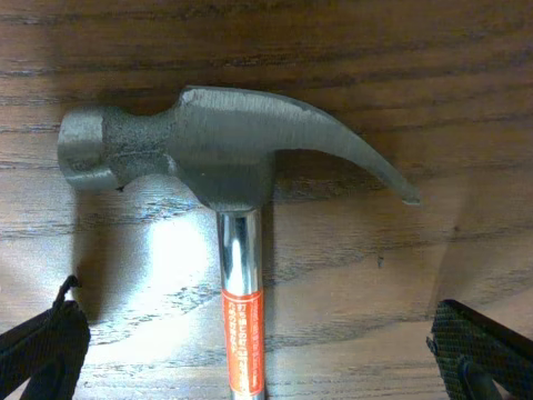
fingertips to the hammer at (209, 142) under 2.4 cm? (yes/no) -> no
